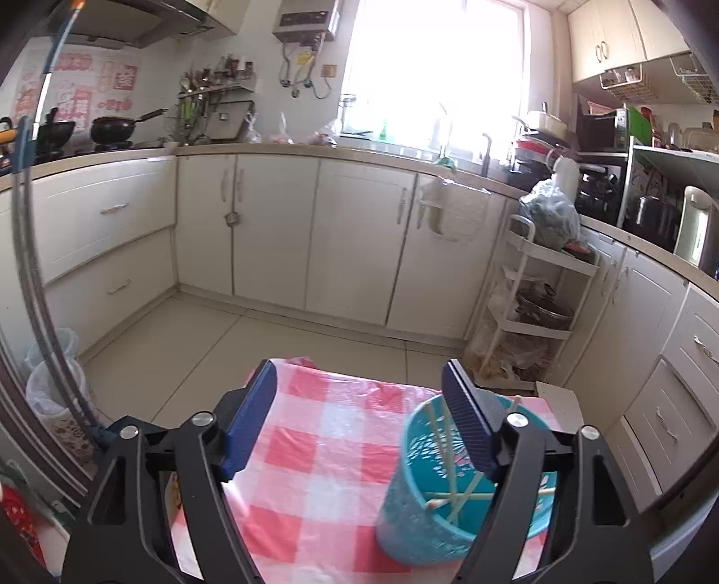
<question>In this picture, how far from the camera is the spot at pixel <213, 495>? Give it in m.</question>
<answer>0.044 m</answer>
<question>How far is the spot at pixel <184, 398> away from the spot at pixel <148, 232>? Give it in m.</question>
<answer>0.736 m</answer>
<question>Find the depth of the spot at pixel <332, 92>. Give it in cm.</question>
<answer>127.3 cm</answer>
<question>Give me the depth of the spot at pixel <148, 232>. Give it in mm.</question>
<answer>947 mm</answer>
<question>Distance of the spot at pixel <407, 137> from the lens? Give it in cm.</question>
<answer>139.1 cm</answer>
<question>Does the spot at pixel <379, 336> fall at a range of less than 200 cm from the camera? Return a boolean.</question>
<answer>True</answer>
